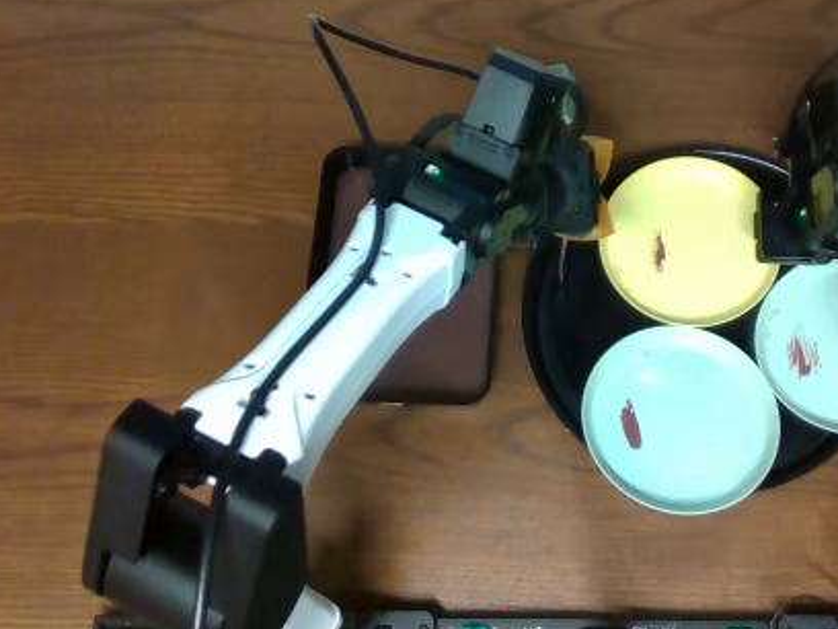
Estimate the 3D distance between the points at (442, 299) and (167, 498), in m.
0.183
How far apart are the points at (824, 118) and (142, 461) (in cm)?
57.8
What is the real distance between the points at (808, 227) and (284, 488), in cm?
54.2
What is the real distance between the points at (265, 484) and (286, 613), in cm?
10.8
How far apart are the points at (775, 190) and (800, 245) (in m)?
0.055
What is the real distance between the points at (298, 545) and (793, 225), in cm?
54.3
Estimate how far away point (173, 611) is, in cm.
44.9
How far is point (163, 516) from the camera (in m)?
0.466
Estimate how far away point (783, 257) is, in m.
0.853
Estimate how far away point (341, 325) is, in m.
0.486
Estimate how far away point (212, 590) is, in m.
0.435
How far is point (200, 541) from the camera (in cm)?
46.1
